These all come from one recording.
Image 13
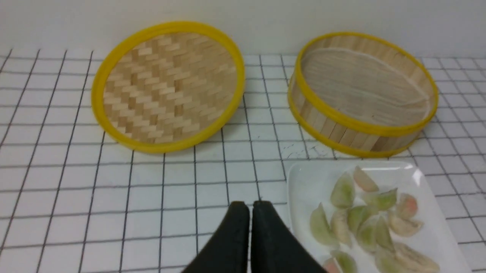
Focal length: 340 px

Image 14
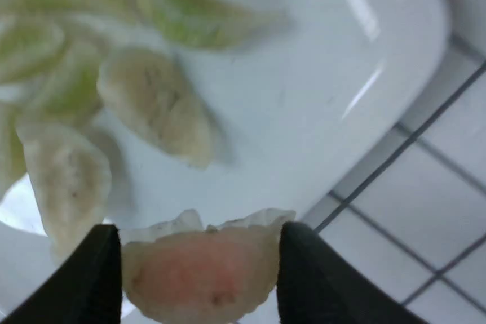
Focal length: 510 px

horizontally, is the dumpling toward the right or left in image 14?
Left.
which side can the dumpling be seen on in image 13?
Right.
